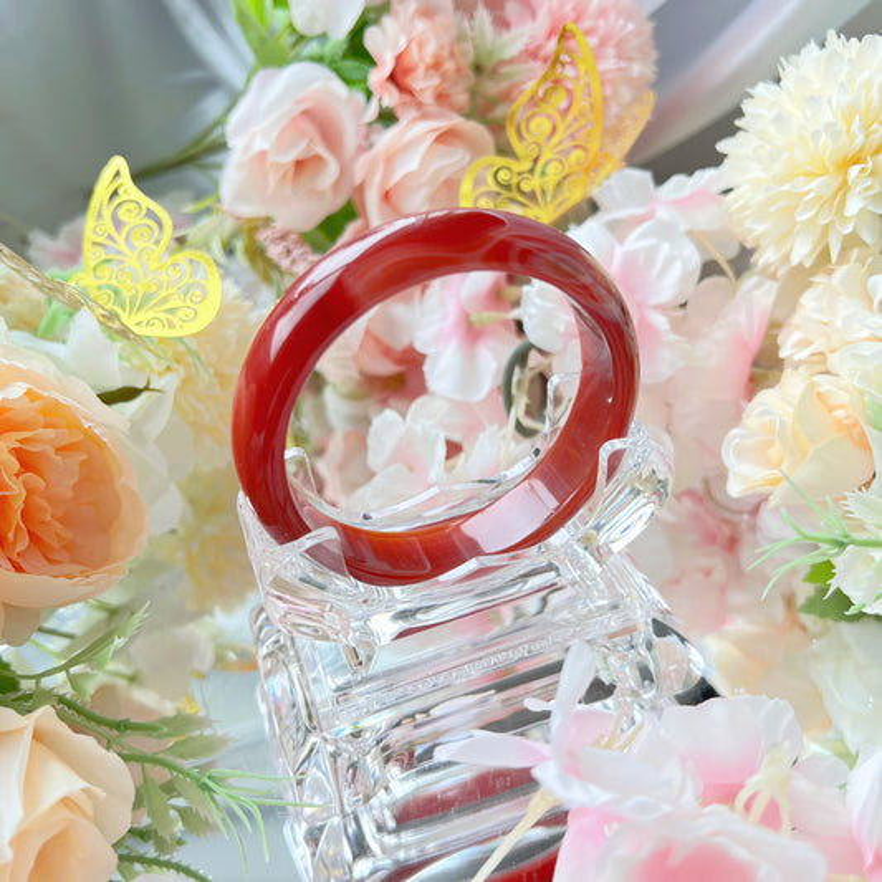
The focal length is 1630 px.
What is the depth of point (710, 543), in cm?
37.5
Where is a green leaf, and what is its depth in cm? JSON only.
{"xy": [98, 646], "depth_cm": 29.3}
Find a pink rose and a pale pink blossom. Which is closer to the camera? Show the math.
Pink rose: pixel (292, 146), depth ≈ 38.4 cm
Pale pink blossom: pixel (589, 752), depth ≈ 22.8 cm
Compare the depths: 22.8 < 38.4
Closer: pale pink blossom
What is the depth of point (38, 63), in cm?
51.8
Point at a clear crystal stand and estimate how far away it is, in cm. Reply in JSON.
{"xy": [452, 682], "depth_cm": 30.9}
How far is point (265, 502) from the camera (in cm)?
29.6
